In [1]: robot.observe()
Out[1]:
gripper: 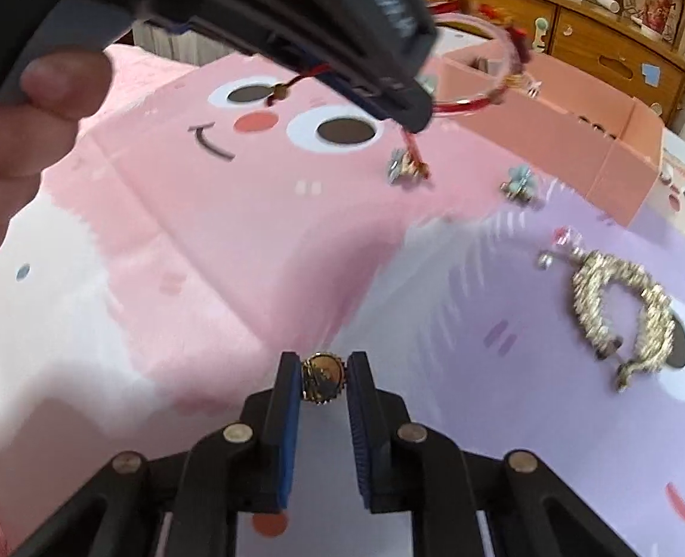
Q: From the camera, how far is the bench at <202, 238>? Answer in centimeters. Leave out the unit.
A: 18.5
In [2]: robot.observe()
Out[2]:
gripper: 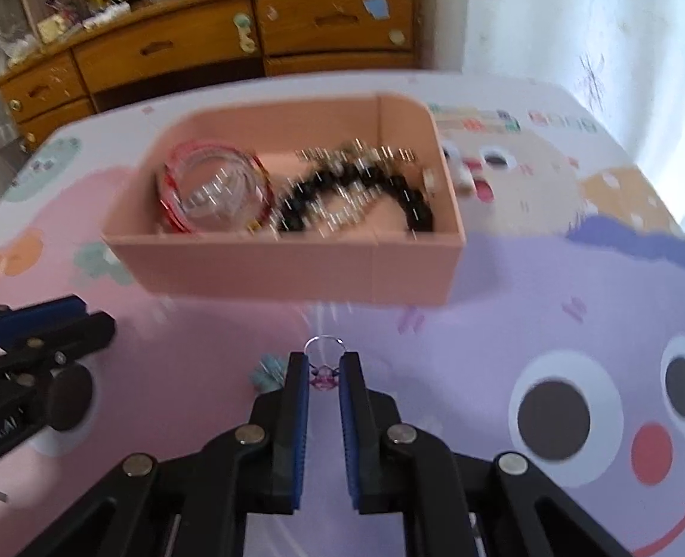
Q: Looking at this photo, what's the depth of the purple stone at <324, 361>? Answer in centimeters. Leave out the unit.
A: 16.4
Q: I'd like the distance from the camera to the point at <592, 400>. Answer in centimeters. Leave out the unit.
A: 14.1
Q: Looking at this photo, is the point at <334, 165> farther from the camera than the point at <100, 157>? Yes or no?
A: no
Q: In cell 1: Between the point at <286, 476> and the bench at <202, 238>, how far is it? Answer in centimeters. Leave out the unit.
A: 14.7
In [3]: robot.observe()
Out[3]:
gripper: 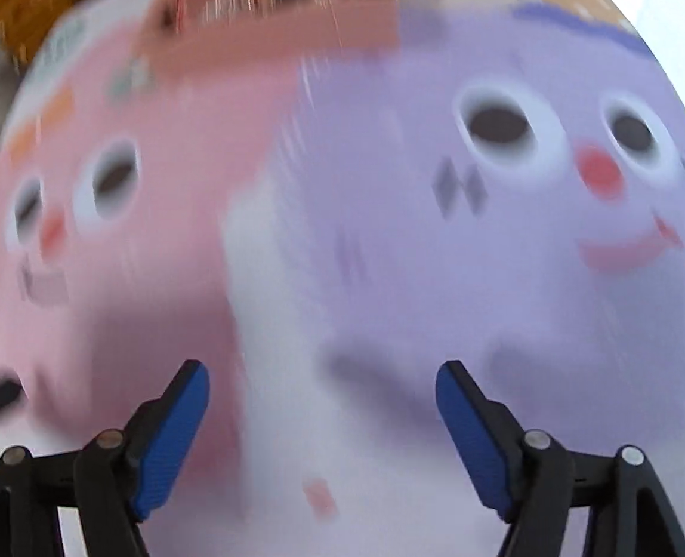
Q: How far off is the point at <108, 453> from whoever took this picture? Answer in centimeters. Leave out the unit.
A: 6.2
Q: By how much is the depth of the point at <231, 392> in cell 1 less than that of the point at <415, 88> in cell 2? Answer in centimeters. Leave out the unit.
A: 18.7
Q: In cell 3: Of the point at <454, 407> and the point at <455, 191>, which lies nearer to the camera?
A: point at <454, 407>
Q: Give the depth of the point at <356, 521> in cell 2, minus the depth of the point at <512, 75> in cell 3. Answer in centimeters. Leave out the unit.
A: -6.4
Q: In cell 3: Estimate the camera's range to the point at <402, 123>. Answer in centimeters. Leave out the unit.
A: 18.6
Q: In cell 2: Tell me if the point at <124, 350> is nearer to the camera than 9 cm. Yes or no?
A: no
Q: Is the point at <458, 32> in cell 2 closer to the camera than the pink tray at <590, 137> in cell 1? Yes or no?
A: no
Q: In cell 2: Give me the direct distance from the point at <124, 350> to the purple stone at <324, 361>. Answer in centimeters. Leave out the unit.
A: 10.8
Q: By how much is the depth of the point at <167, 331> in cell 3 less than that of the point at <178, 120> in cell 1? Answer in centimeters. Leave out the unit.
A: 9.2
